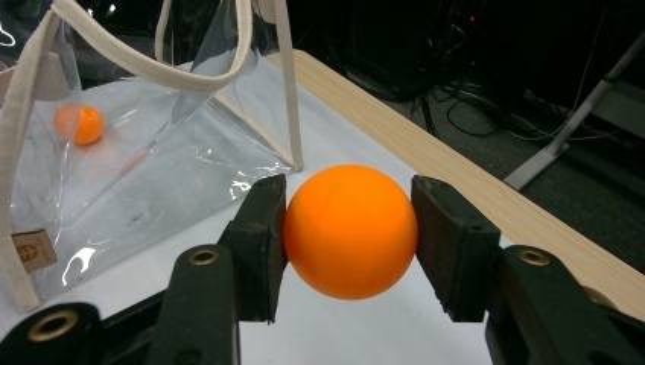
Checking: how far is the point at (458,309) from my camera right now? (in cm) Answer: 8 cm
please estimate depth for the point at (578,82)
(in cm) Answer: 143 cm
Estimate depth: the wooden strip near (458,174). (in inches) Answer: 16 in
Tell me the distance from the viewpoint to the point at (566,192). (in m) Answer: 1.30 m
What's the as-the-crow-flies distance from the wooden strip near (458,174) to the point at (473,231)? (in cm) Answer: 36 cm
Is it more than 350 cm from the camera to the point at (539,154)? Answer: no
